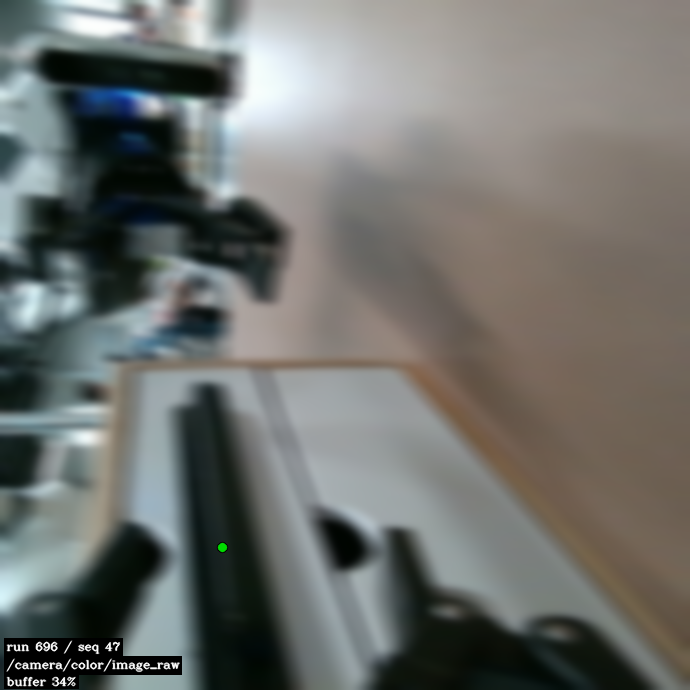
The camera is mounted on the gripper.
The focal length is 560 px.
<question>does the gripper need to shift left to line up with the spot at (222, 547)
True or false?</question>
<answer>true</answer>
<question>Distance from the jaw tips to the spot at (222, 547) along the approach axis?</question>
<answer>7 mm</answer>
